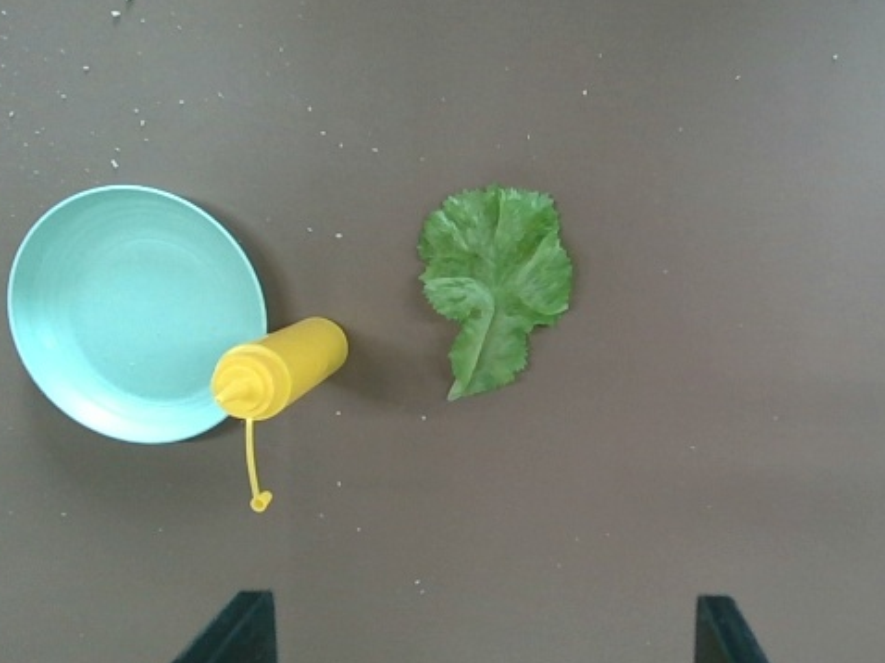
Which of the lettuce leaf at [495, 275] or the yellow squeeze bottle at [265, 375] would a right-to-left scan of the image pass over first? the lettuce leaf
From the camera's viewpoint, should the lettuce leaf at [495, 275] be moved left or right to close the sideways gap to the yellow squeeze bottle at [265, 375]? left
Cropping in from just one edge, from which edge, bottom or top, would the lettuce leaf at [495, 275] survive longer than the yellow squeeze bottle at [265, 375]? bottom
